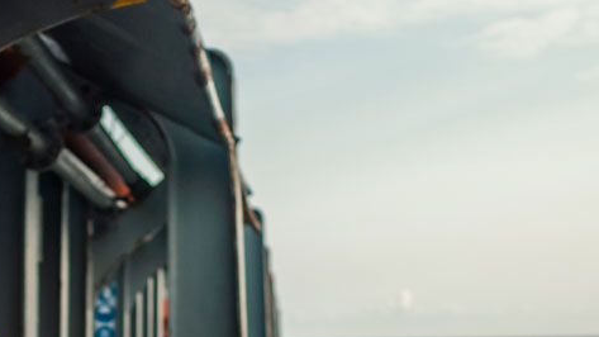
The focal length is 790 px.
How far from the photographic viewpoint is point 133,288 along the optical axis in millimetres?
8122

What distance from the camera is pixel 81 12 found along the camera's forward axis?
2387mm

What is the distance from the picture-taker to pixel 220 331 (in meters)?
4.15

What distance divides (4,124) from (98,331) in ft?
13.6

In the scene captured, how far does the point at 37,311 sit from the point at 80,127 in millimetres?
1428

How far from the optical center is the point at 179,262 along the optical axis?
4341mm

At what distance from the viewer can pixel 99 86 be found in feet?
14.6

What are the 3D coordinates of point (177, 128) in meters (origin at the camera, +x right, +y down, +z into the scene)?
(-0.68, -0.22, 4.42)

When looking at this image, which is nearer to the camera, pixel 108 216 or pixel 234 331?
pixel 234 331

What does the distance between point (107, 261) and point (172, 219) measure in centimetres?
212

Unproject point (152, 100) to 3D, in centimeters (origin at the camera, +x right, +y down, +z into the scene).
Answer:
(-75, -34, 406)

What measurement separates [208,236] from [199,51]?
162 cm

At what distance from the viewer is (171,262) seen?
4.37 metres

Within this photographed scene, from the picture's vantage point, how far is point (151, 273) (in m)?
8.03

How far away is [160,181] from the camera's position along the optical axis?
6.59 metres

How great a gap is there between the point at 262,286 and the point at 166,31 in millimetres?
4448

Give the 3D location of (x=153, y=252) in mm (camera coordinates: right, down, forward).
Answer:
(-1479, 855, 7914)

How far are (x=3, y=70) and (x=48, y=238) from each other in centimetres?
192

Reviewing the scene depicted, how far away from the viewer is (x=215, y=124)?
378 centimetres
